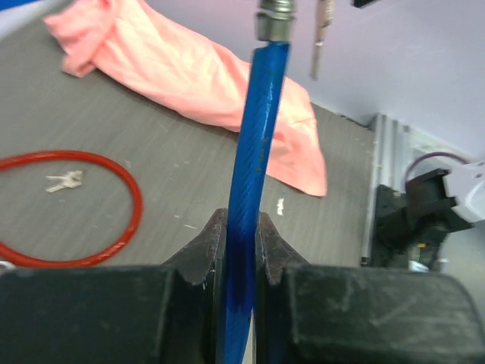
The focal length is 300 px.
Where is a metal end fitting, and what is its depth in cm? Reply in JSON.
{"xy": [275, 17], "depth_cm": 9.2}
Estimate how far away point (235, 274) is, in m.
0.117
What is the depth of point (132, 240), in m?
0.395
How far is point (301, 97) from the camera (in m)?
0.608
